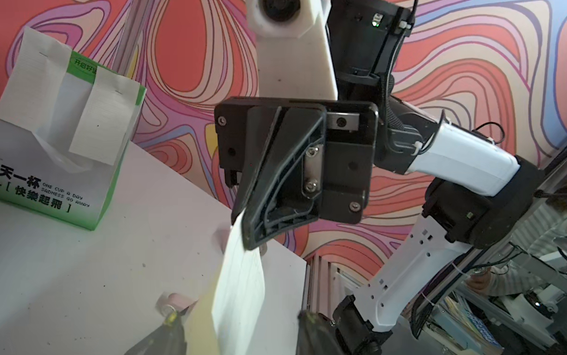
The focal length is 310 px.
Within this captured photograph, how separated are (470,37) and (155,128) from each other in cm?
79.8

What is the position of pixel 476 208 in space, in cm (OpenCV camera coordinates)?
(25.1, 3.5, 46.2)

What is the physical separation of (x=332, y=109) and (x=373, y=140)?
0.030 metres

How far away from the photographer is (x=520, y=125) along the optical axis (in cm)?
75.5

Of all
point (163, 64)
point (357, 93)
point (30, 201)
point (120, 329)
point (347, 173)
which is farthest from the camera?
point (163, 64)

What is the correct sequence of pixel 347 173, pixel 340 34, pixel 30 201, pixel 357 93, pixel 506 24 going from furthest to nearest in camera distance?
pixel 506 24
pixel 30 201
pixel 357 93
pixel 340 34
pixel 347 173

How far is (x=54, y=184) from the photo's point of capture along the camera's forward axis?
18.95 inches

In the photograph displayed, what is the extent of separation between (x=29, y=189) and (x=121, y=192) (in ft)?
0.643

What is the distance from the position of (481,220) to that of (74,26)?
82.0 cm

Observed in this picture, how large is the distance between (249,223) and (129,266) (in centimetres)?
49.5

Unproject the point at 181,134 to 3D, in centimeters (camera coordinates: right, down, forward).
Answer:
(-30.0, -12.0, 86.7)

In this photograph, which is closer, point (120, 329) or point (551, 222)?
point (120, 329)

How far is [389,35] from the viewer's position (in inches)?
9.90

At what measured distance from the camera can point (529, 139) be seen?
0.763 metres

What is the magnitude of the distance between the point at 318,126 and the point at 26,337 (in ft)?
1.503

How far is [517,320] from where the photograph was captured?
4.270ft

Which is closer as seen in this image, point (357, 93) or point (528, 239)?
point (357, 93)

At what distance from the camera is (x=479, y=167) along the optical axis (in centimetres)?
41.5

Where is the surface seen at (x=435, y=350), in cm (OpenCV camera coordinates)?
(37.5, 40.6, 89.5)

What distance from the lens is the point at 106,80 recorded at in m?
0.462

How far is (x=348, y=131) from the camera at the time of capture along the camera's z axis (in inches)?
8.03

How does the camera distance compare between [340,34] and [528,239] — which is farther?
[528,239]

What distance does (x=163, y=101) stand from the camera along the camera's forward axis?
0.840 metres
